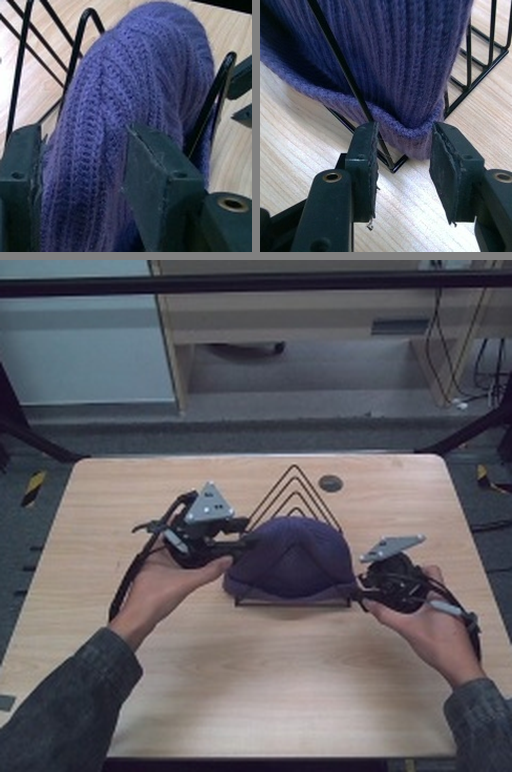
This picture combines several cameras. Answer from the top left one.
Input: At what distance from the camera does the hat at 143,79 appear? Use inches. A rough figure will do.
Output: 5in
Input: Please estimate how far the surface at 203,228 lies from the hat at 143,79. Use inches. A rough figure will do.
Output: 3in
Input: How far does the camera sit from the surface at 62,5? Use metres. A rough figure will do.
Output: 0.49m
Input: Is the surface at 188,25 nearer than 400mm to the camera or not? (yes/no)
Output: yes
